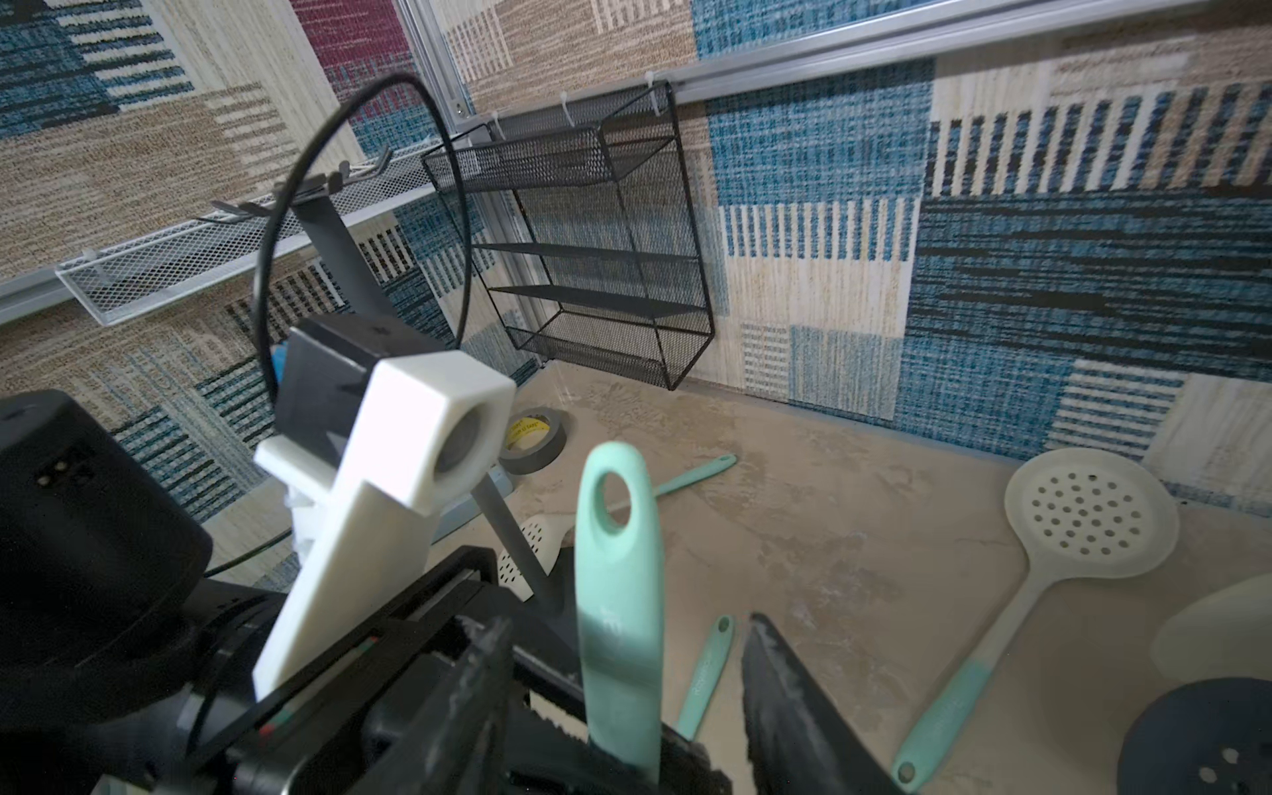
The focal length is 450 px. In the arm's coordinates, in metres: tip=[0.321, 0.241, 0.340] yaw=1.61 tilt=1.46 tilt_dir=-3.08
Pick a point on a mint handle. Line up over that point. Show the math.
Mint handle: pixel (617, 550)
Where the gripper would land: (657, 710)
Error right in the picture ~ -0.001 m
Error up in the picture ~ 0.016 m
Picture right, in the arm's axes = (cos(yaw), sin(yaw)) = (cos(1.61), sin(1.61)) = (-0.039, 0.999)
Picture up, in the arm's axes = (-sin(yaw), cos(yaw)) = (-0.999, -0.039)
Move = error right * picture right + error up * picture up = -0.001 * (-0.039, 0.999) + 0.016 * (-0.999, -0.039) = (-0.016, -0.002) m
New position = tip + move = (0.321, 0.241) + (-0.016, -0.002) = (0.305, 0.239) m
Distance to move = sqrt((-0.016)**2 + (-0.002)**2) = 0.016 m
Lined up before moving (within 0.02 m)? 0.016 < 0.02, so yes
